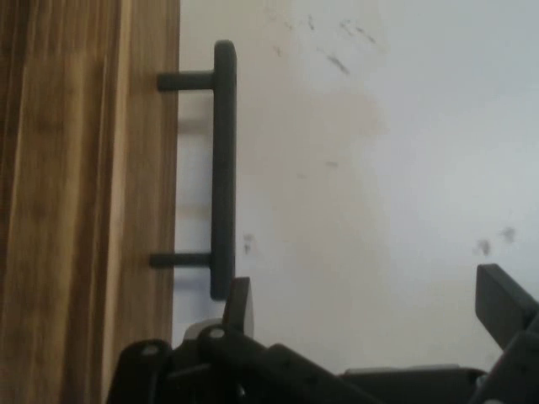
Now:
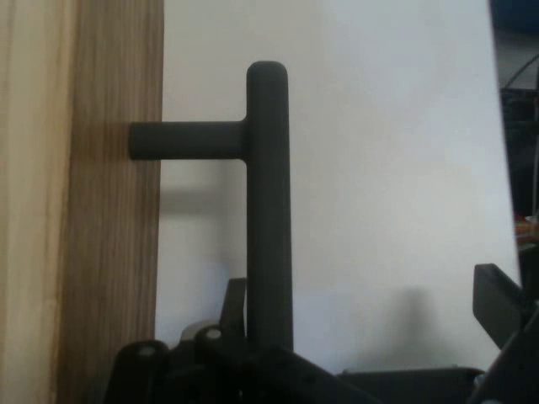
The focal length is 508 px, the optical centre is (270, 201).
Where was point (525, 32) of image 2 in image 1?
out of view
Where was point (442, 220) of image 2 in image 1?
out of view
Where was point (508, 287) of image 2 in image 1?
on the gripper
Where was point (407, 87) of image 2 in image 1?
out of view
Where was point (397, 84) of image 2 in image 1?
out of view
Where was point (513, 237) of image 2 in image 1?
out of view
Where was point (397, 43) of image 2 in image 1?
out of view
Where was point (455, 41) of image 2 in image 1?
out of view
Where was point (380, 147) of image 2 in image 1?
out of view
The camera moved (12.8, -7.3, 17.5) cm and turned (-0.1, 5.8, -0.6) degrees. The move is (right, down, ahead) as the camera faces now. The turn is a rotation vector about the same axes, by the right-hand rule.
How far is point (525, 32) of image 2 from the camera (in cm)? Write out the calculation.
In image 1: out of view, so can't triangulate
Depth ≈ 75.3 cm
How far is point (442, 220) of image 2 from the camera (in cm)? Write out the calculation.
In image 1: out of view, so can't triangulate
Depth ≈ 24.6 cm
